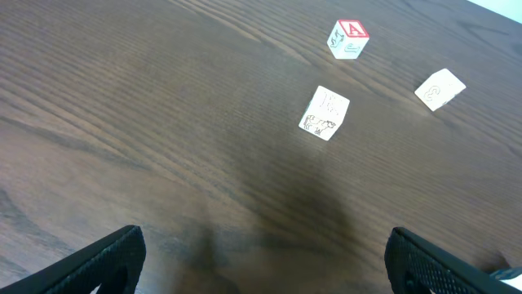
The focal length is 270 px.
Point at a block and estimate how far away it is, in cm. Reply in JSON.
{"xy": [325, 113], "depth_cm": 21.9}
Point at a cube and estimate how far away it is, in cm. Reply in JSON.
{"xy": [443, 86], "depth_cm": 27.9}
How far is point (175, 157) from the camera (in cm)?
20.1
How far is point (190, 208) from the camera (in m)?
0.185
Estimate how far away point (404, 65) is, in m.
0.329
